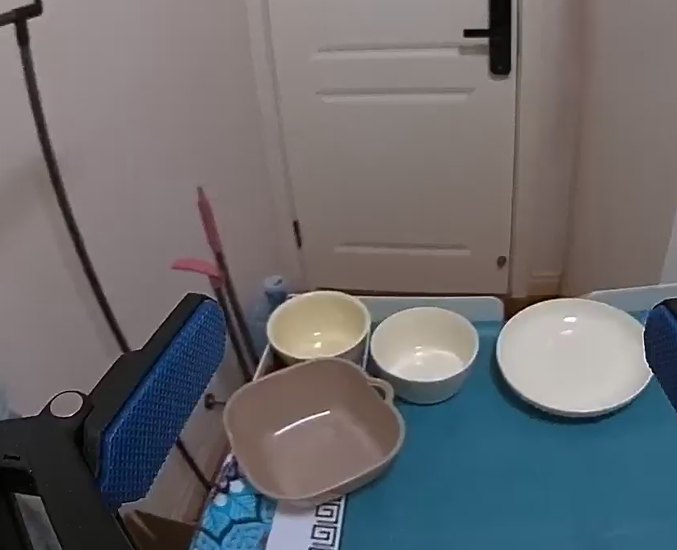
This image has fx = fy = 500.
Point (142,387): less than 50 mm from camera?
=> no
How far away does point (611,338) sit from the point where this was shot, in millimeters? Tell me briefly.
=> The distance from the camera to point (611,338) is 490 mm.
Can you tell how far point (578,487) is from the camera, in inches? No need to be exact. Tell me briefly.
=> Point (578,487) is at a depth of 15 in.
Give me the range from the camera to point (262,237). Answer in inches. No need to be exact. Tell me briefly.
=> The range from the camera to point (262,237) is 63 in.
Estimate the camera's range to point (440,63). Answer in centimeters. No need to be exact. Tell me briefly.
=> From the lens, point (440,63) is about 126 cm away.
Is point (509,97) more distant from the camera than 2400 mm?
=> no
